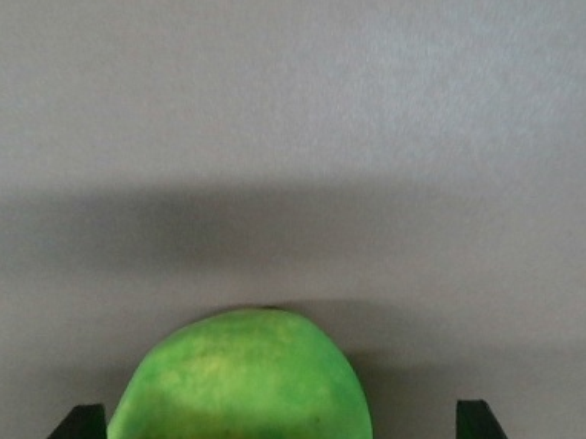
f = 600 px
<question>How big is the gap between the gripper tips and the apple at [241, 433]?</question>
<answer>2.1 cm</answer>
